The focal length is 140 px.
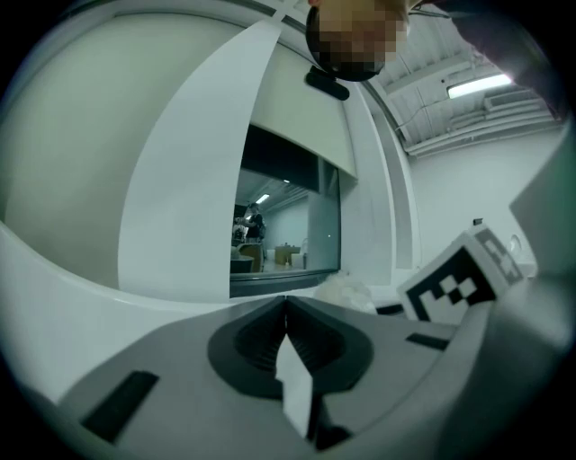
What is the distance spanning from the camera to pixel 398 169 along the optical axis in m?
1.205
